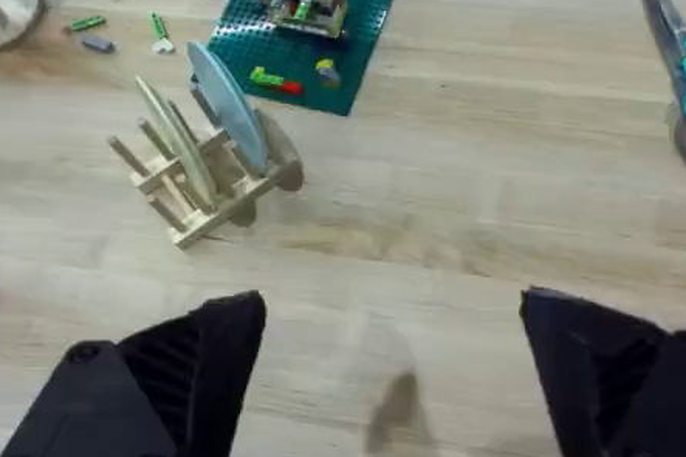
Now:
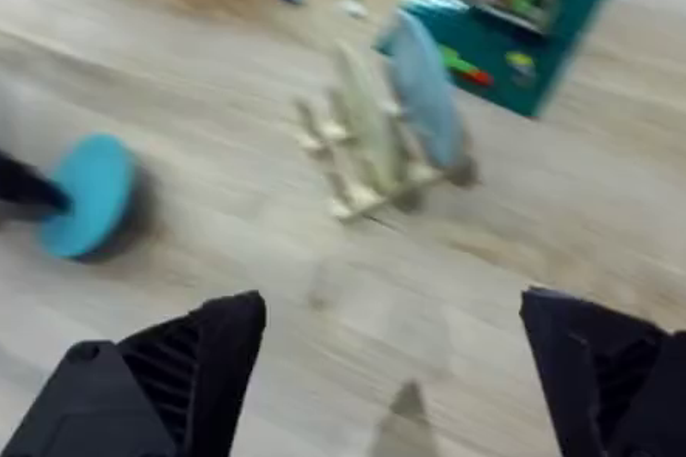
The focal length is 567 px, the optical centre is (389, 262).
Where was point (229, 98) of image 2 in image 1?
[52, 153]
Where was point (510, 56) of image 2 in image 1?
[319, 63]
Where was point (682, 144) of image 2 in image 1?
[479, 112]
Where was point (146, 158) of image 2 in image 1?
out of view
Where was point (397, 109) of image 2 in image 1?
[215, 130]
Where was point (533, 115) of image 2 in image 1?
[346, 112]
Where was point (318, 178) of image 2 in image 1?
[152, 212]
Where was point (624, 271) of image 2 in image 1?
[449, 234]
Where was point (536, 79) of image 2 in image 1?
[340, 79]
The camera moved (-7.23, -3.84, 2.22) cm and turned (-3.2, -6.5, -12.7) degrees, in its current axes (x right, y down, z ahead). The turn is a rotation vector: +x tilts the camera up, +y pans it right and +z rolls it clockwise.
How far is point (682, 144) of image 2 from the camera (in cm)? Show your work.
Match in image 1: (479, 112)
Lens distortion: small
Corrected for the turn = (479, 112) rotated by (3.2, 6.5, 12.7) degrees = (584, 105)
Shift in x = 584 − 682 = -98 px
Pixels from centre = 584 − 389 = 195 px
Depth = (focal length × move right − pixels from centre × move ahead) ÷ shift = (567 × (-7.23) − 195 × 2.22) ÷ (-98) = (-4099.41 − 432.9) ÷ (-98) = -4532.31 ÷ (-98) = 46.2 cm
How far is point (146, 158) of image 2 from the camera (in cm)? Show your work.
Match in image 1: out of view, so can't triangulate
Estimated depth ≈ 52.4 cm
